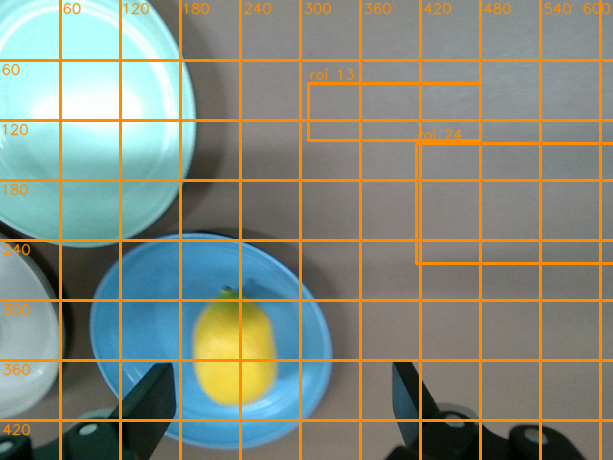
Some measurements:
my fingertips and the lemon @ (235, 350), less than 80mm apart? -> no
